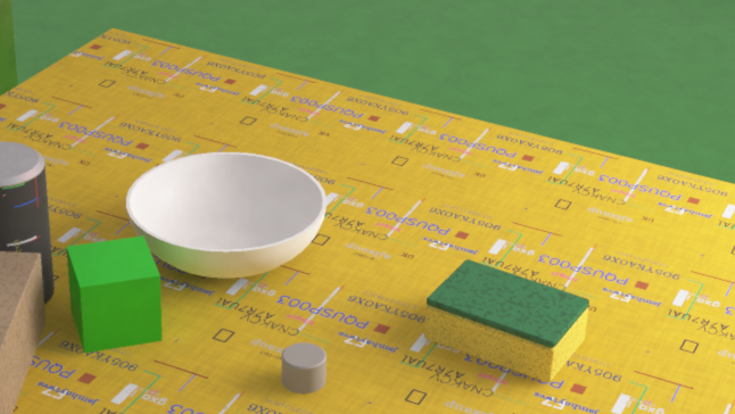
Q1. I want to know how far the sponge at <506, 320> is from the camera. Use cm. A rough figure will do. Say it as you would aloud.
A1. one hundred fourteen centimetres

Q2. Which is farther out, the bowl at <226, 213> or the block at <114, 294>?
A2. the bowl

Q3. Estimate the distance from the camera to the point at <581, 314>. Use cm. A rough figure will do. Say it as you would aloud.
A3. one hundred sixteen centimetres

Q4. Give me the depth of the point at <168, 152>. Use cm. A rough figure will do. Say it as you would aloud.
A4. one hundred forty-three centimetres

Q5. Say the depth of the cylinder at <303, 367>. Use cm. A rough figure will do. Say it as you would aloud.
A5. one hundred ten centimetres

Q6. At what distance from the camera does the point at <497, 338> appear? Use cm. A rough figure will do. Say it as you would aloud.
A6. one hundred fourteen centimetres

